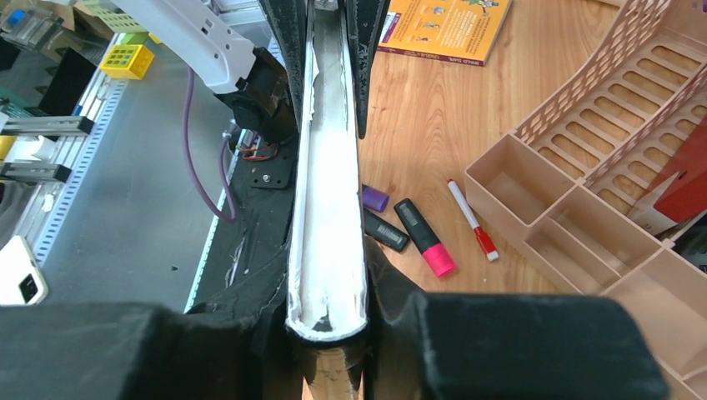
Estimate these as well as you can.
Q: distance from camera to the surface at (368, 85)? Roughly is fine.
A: Close to 15 centimeters.
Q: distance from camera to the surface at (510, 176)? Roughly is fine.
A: Close to 43 centimeters.
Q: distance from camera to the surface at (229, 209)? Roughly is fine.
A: Close to 55 centimeters.
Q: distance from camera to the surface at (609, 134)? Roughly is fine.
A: Close to 42 centimeters.
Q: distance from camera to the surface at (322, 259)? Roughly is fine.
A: Close to 8 centimeters.
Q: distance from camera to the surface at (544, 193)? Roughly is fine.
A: Close to 39 centimeters.
